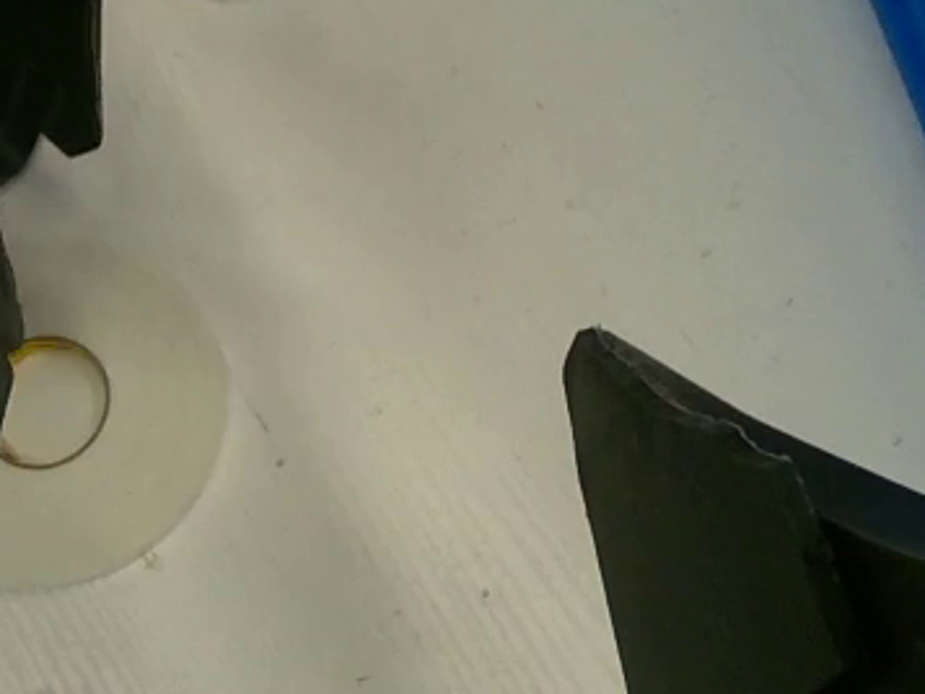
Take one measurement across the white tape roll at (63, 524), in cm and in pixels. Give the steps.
Actual span ~ 10.1 cm
Edges: (80, 581), (133, 264)
Span in pixels = sqrt((133 - 80)**2 + (581 - 264)**2) = 321 px
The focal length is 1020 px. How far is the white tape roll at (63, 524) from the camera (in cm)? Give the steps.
Depth = focal length * actual span / span in pixels = 1020 * 10.1 / 321 = 32.1 cm
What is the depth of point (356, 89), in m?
0.366
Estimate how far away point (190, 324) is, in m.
0.331
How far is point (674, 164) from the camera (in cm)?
35.4
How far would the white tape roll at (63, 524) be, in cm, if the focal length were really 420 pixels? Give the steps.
Depth = focal length * actual span / span in pixels = 420 * 10.1 / 321 = 13.2 cm
